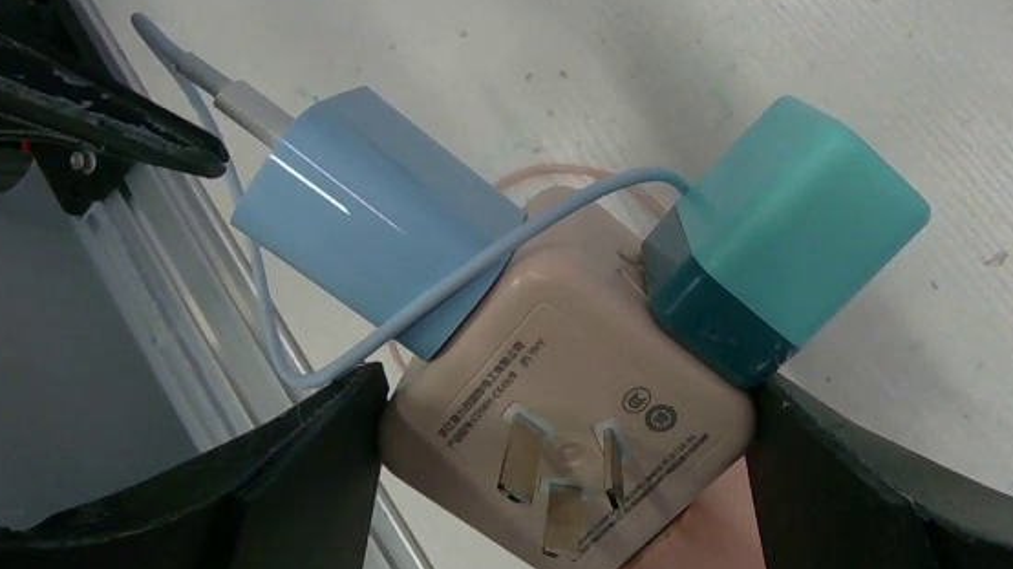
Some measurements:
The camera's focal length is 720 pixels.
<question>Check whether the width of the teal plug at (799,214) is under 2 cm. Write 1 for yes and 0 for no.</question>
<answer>0</answer>
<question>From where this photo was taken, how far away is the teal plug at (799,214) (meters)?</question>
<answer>0.116</answer>
